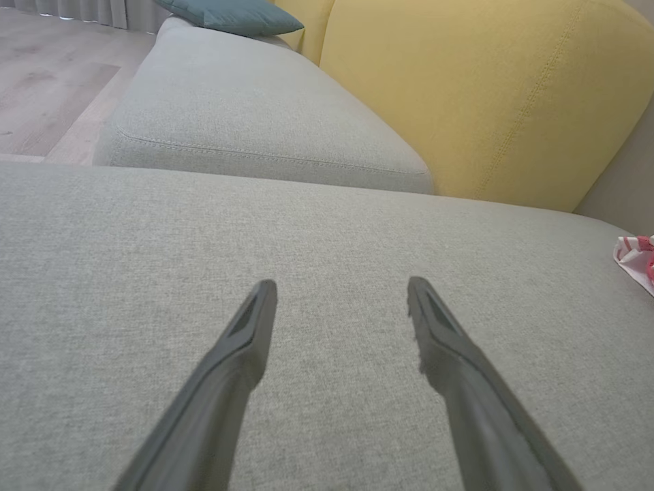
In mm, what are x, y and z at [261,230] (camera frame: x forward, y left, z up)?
(250, 48, 11)

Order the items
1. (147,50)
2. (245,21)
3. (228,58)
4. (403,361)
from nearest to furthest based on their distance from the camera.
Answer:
(403,361), (228,58), (245,21), (147,50)

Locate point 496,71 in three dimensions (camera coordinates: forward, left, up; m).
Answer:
(0.557, -0.287, 0.296)

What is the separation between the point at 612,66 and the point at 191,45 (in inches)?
36.38

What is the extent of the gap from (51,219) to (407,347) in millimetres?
235

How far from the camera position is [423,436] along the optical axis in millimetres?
146

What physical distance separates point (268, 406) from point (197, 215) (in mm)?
161

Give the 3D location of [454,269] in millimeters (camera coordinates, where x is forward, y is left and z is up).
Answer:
(260, -102, -19)

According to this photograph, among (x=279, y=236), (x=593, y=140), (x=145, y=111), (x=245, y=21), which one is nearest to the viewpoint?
(x=279, y=236)

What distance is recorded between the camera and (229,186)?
313mm

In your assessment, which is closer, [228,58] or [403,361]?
[403,361]

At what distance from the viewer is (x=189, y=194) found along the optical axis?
28.0cm

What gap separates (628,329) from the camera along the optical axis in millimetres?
252

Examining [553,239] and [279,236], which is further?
[553,239]

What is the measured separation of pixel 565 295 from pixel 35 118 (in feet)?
5.110

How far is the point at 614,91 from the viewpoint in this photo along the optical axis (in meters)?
0.521

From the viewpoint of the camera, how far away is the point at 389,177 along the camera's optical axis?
578mm

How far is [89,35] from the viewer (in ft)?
7.724

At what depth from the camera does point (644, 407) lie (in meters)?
0.189

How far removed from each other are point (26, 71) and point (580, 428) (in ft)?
7.126

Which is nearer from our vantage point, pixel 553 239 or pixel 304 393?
pixel 304 393

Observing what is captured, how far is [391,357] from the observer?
0.177 metres

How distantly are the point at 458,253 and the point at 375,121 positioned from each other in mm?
540
